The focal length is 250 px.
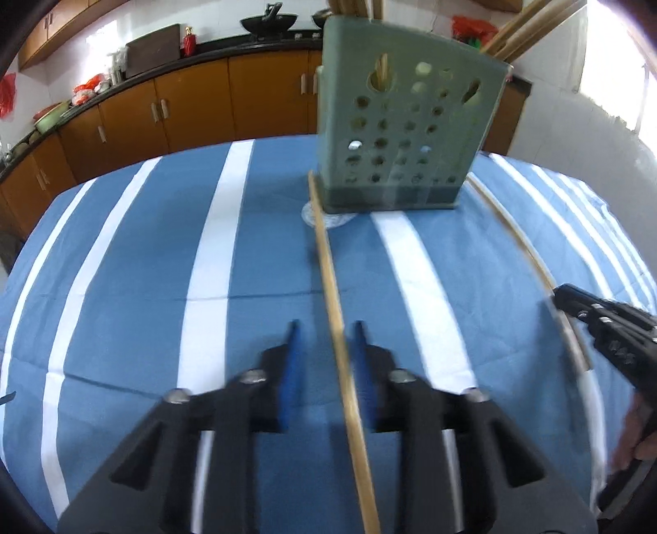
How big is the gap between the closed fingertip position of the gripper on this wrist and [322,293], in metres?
0.03

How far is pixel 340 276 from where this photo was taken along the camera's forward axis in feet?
0.52

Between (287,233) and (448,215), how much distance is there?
0.464 ft

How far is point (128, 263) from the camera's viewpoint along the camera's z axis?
0.15 metres

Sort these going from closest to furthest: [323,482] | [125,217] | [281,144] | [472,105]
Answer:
[323,482] → [472,105] → [125,217] → [281,144]

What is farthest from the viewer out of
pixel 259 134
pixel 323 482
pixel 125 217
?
pixel 259 134

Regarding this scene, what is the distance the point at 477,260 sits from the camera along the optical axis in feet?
0.57

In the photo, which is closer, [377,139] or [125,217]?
[377,139]

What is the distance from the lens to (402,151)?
16.2cm

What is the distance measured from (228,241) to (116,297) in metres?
0.10

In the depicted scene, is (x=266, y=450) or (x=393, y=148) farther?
(x=393, y=148)

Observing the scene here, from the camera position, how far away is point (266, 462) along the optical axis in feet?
0.29

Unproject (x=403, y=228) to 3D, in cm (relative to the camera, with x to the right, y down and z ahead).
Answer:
(5.8, -3.1, 18.9)

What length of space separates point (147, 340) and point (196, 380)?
0.04 m

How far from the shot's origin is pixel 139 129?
2.963 ft

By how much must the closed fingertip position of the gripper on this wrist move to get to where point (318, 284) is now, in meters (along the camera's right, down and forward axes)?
(-0.005, -0.025, 0.022)

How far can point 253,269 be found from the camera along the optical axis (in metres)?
0.16

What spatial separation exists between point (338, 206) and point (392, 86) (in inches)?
3.97

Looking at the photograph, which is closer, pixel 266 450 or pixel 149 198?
pixel 266 450

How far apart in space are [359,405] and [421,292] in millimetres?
80

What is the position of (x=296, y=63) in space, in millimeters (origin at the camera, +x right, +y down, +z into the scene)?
(-151, -977, 900)

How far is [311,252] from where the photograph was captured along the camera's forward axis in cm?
16.8

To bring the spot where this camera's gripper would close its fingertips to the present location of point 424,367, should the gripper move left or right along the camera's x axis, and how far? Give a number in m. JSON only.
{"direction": "right", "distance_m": 0.052}

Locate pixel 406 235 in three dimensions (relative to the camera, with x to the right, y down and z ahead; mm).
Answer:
(60, -25, 184)

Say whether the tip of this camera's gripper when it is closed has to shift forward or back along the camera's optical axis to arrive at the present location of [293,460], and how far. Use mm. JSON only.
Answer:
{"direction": "back", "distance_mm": 41}

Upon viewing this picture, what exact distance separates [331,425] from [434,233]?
0.514 ft

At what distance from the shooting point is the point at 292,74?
0.95 m
